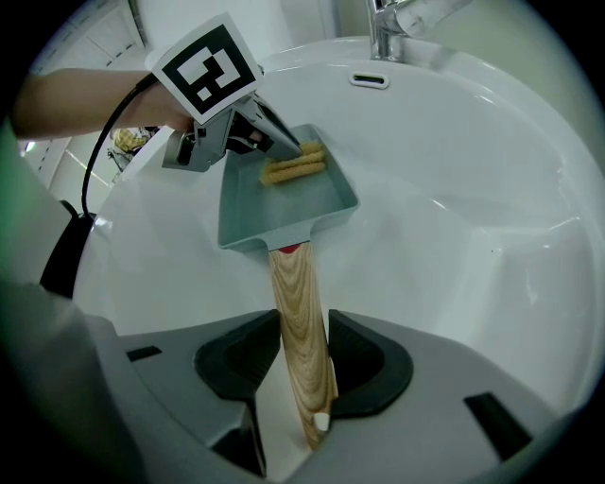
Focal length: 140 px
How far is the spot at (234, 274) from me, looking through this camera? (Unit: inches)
I'd estimate 6 inches.
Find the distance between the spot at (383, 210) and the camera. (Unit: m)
Estimated at 0.16 metres.
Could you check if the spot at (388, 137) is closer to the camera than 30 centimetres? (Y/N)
Y
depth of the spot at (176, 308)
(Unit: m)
Looks like 0.16 metres.
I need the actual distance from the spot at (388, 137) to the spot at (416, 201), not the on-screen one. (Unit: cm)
9 centimetres or so.
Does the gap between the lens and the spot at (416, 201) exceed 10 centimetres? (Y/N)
Y
